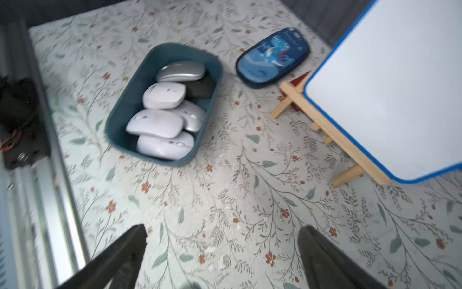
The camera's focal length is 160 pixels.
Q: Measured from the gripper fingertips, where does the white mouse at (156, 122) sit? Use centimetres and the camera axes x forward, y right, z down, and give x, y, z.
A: (20.7, -12.6, -8.3)
